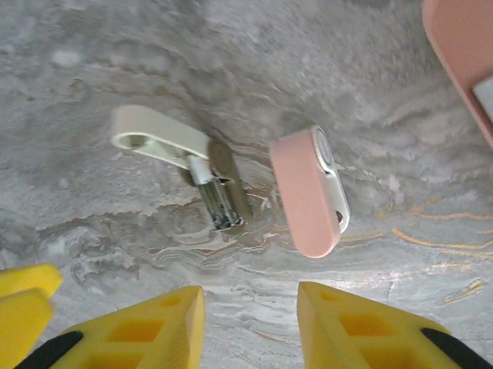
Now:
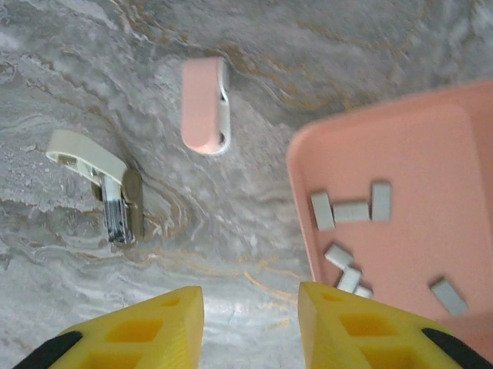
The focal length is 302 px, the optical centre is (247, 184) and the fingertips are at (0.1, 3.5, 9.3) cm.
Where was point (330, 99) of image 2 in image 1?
out of view
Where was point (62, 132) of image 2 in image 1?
[122, 110]
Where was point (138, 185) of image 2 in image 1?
[228, 157]
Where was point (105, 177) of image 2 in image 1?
[189, 156]
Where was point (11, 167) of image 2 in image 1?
[110, 180]
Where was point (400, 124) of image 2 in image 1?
out of view
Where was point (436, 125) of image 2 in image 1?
out of view
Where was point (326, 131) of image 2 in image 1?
out of view
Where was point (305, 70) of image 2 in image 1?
out of view
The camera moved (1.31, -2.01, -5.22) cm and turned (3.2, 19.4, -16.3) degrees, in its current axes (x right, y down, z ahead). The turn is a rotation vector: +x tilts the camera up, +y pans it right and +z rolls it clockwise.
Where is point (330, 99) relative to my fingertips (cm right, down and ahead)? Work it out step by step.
Same point in image 1: out of view, so can't triangulate
Depth ~ 21.2 cm
Right of the camera = (x - centre x) * depth / focal length = (330 - 247) * 21.2 / 302 = 5.8 cm
Down from the camera = (y - centre y) * depth / focal length = (99 - 184) * 21.2 / 302 = -6.0 cm
From the fingertips = (right, down, depth) - fingertips = (5.8, -6.0, 21.2) - (0.1, 3.5, 9.3) = (5.7, -9.5, 11.9) cm
Between the fingers? no
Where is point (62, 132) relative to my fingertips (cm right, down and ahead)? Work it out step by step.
Same point in image 1: (122, 110)
Lens distortion: small
With the camera's turn undone = (122, 110) rotated by (-3.2, -19.4, 16.3) degrees = (14, 59)
Parallax in y = 59 - 132 = -73 px
Pixels from centre = 59 - 184 = -125 px
Depth = (focal length * move down - pixels from centre * move ahead) / parallax = (302 * (-2.01) - (-125) * (-5.22)) / (-73) = (-607.02 - 652.5) / (-73) = -1259.52 / (-73) = 17.3 cm
Right of the camera = (x - centre x) * depth / focal length = (62 - 247) * 17.3 / 302 = -10.6 cm
Down from the camera = (y - centre y) * depth / focal length = (132 - 184) * 17.3 / 302 = -3.0 cm
From the fingertips = (right, down, depth) - fingertips = (-10.6, -3.0, 17.3) - (0.1, 3.5, 9.3) = (-10.7, -6.5, 8.0) cm
Between the fingers? no
